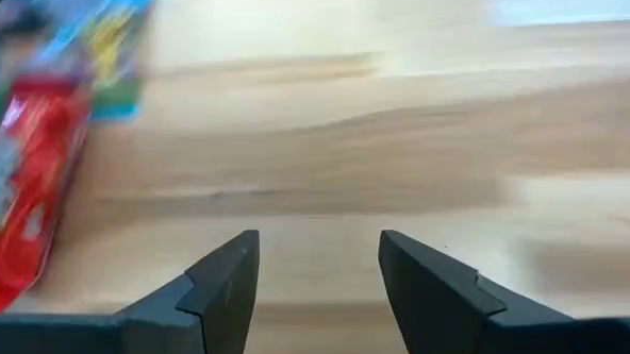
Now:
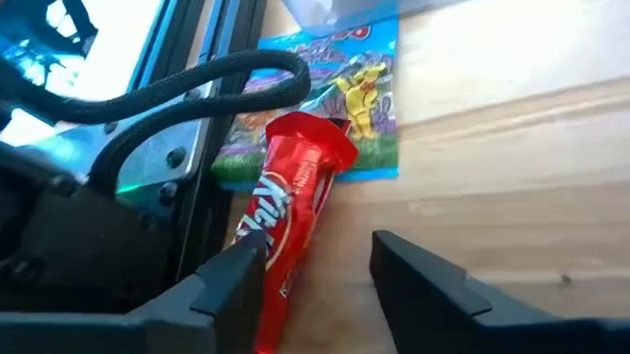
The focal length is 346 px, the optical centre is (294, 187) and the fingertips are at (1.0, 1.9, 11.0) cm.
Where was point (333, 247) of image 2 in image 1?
[87, 172]
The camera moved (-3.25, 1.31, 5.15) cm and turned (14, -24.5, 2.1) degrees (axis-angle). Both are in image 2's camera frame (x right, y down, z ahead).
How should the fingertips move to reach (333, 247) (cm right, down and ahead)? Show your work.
Match in image 1: (87, 172)
Lens distortion: small
With the camera's turn undone = (87, 172) rotated by (-14, 24.5, -2.1) degrees = (255, 259)
Parallax in x = 255 − 333 = -78 px
Pixels from centre = 255 − 294 = -39 px
Depth = (focal length × move right − pixels from centre × move ahead) / parallax = (346 × (-3.25) − (-39) × 5.15) / (-78) = (-1124.5 − (-200.85)) / (-78) = -923.65 / (-78) = 11.8 cm
Right of the camera = (x − centre x) × depth / focal length = (333 − 294) × 11.8 / 346 = 1.3 cm
Down from the camera = (y − centre y) × depth / focal length = (247 − 187) × 11.8 / 346 = 2.0 cm
Offset = (right, down, depth) − fingertips = (1.3, 2.0, 11.8) − (1.0, 1.9, 11.0) = (0.3, 0.1, 0.8) cm
If I closed now, would that point be between the fingertips? maybe
